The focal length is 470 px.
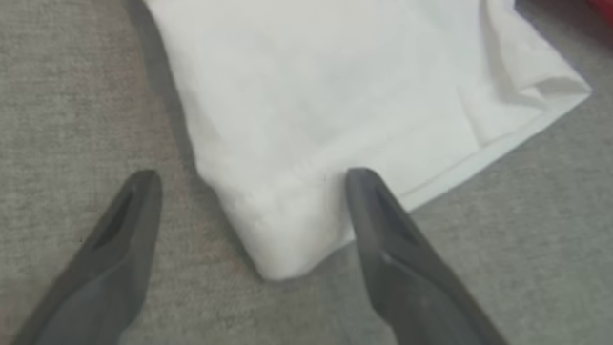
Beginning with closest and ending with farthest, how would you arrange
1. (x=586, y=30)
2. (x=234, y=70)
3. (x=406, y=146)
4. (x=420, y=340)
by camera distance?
(x=420, y=340) < (x=234, y=70) < (x=406, y=146) < (x=586, y=30)

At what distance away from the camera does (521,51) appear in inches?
5.36

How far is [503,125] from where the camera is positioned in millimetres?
132

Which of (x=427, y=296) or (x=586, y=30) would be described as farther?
(x=586, y=30)

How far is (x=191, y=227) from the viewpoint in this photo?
3.99 inches

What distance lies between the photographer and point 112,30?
0.363ft

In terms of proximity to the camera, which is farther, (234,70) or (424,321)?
(234,70)

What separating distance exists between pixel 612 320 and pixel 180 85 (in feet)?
0.437

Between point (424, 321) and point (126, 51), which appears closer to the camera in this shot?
point (424, 321)

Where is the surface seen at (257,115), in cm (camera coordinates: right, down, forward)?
(-1.0, -1.2, 9.6)

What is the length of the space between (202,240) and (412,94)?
0.065 metres

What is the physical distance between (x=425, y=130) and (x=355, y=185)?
0.114 ft

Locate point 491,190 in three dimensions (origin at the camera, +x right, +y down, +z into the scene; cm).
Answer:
(5.2, 0.5, 13.7)

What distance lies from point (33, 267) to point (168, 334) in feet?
0.096

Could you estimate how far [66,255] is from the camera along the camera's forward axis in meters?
0.090

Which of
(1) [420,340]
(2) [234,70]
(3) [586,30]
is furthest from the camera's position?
(3) [586,30]

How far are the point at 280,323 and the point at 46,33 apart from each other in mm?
86

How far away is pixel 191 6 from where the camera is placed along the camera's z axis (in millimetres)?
93

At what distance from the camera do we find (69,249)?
0.296 ft

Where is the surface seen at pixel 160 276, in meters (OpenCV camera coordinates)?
(-0.030, 0.021, 0.095)

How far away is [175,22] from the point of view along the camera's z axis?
91mm

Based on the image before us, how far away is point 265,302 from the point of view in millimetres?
102

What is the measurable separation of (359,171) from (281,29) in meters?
0.035
